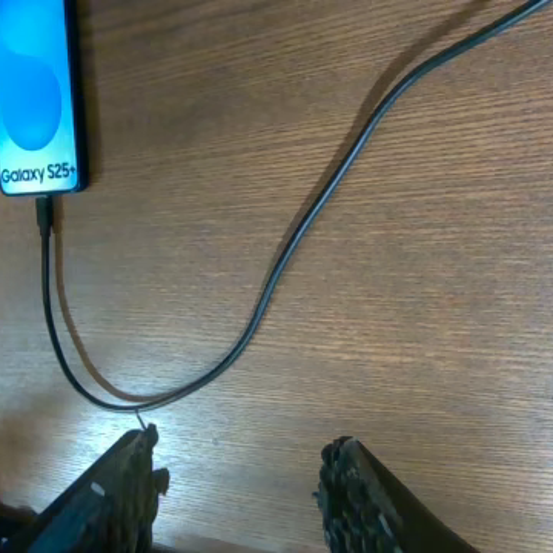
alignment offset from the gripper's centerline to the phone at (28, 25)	Left by 13.3 cm; up by 8.5 cm
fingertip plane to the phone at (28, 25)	26.5 cm
